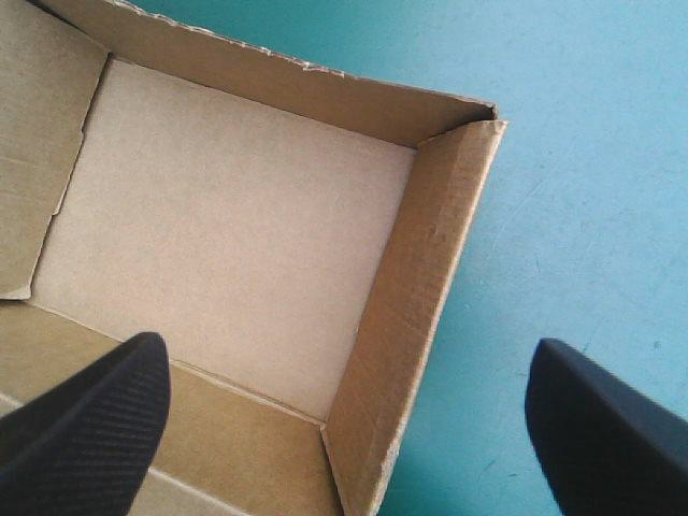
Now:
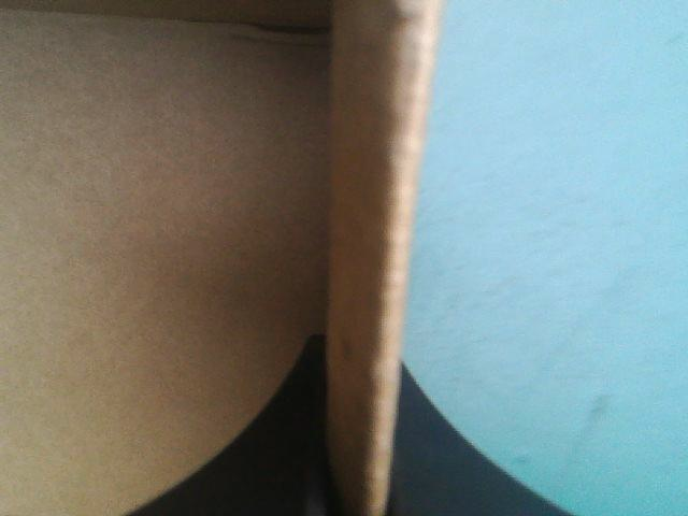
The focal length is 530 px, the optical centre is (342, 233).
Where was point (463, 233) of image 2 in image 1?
[582, 184]
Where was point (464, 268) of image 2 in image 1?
[584, 208]
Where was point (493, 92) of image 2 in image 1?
[597, 91]
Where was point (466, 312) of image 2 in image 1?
[587, 239]
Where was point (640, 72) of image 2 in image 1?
out of view
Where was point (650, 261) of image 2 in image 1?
out of view
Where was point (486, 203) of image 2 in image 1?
[597, 163]
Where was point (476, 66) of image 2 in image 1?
[584, 75]
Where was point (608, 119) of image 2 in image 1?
[683, 104]
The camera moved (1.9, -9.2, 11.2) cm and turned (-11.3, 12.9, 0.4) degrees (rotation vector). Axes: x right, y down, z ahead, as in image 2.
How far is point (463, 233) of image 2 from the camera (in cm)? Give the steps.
In image 1: (582, 184)
Lens distortion: small
Corrected for the turn = (582, 184) rotated by (11.3, -12.9, -0.4) degrees = (455, 81)
Parallax in y = 81 - 233 = -152 px
Pixels from centre = 81 - 233 = -152 px
Depth = (focal length · move down - pixels from centre · move ahead) / parallax = (530 · (-9.2) - (-152) · 11.2) / (-152) = (-4876 - (-1702.4)) / (-152) = -3173.6 / (-152) = 20.9 cm
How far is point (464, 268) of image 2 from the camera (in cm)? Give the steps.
In image 1: (584, 208)
Lens distortion: small
Corrected for the turn = (584, 208) rotated by (11.3, -12.9, -0.4) degrees = (455, 105)
Parallax in y = 105 - 268 = -163 px
Pixels from centre = 105 - 233 = -128 px
Depth = (focal length · move down - pixels from centre · move ahead) / parallax = (530 · (-9.2) - (-128) · 11.2) / (-163) = (-4876 - (-1433.6)) / (-163) = -3442.4 / (-163) = 21.1 cm
